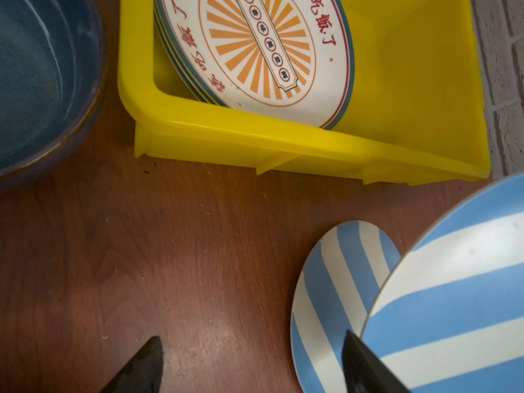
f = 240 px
left or right from the gripper to the blue-striped plate at (353, 257) = right
the blue ceramic bowl at (13, 52) vert. offset from the tool axis, wrist cam = up by 4 in
fingertip-to-blue ceramic bowl at (13, 52) lateral offset = left by 6 in
forward gap from the gripper tips along the tool axis to the blue ceramic bowl at (13, 52) = 4 in
